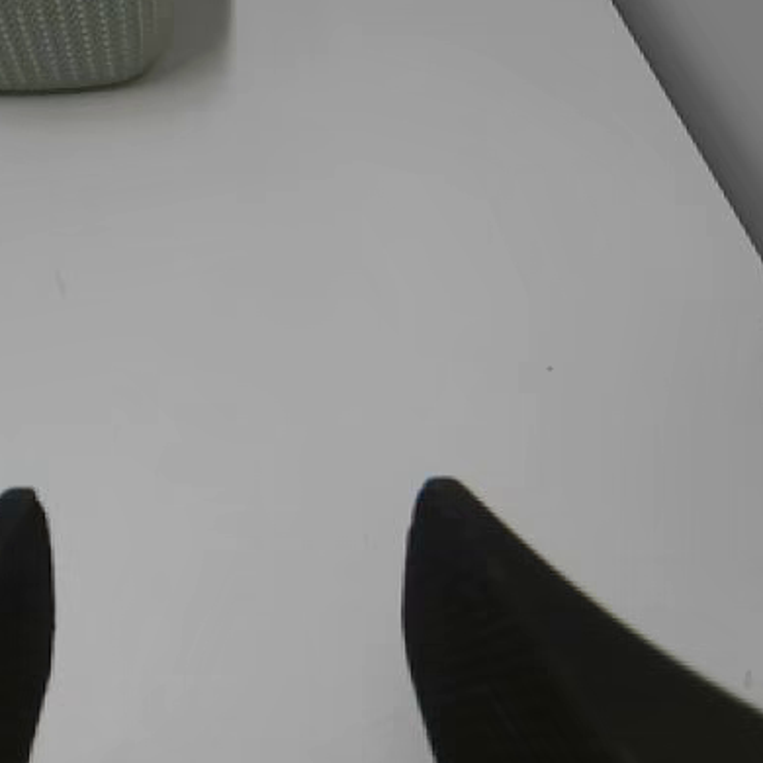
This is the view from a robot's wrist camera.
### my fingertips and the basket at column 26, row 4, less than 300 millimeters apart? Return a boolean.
False

